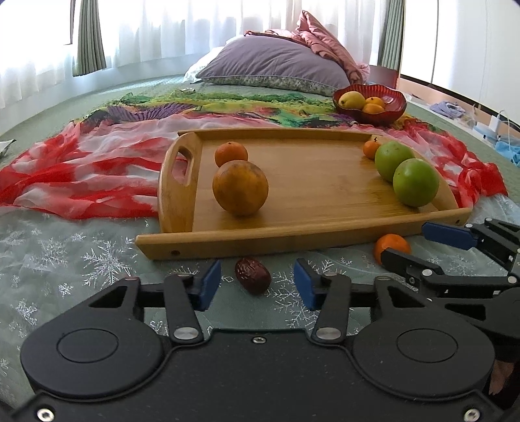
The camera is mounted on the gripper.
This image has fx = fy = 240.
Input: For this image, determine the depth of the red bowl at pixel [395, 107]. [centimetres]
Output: 56.3 centimetres
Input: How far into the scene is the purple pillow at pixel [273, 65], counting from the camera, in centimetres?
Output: 88.0 centimetres
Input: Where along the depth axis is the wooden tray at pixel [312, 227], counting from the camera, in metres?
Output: 0.193 metres
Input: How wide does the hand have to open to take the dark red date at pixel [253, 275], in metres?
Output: 0.022 metres
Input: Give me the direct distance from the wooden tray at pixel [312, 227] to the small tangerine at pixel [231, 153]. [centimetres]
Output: 13.9 centimetres
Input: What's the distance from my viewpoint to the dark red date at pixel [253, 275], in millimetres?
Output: 165 millimetres
